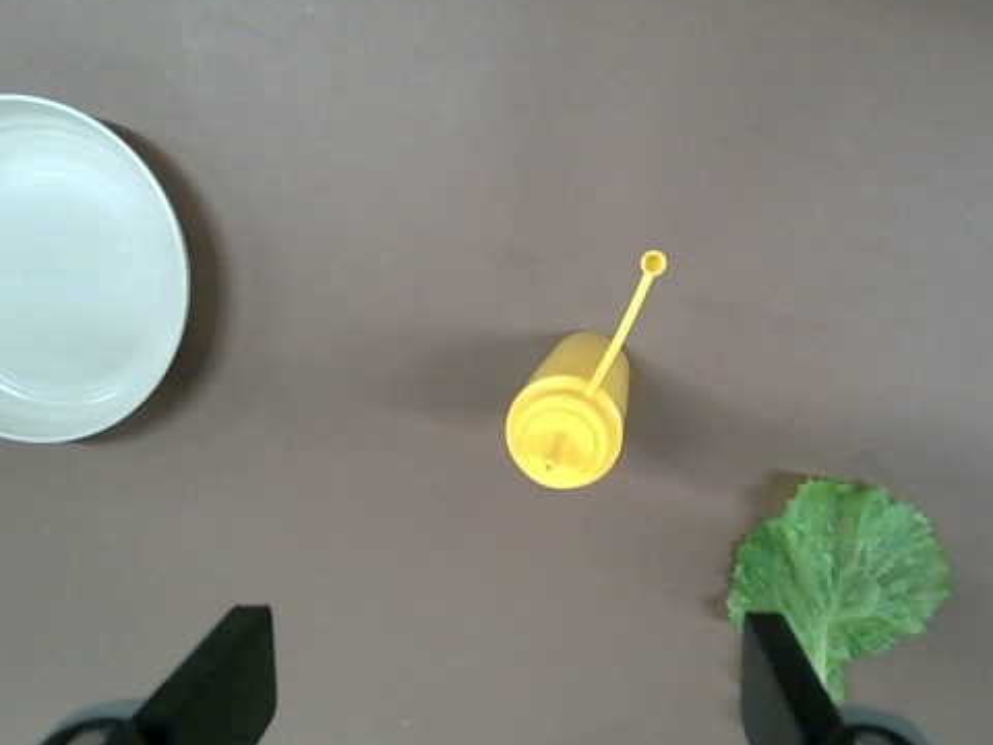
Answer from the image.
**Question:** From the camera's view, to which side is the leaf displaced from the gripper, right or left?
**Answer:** Right

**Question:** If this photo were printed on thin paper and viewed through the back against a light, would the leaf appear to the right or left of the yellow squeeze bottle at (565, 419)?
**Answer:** Left

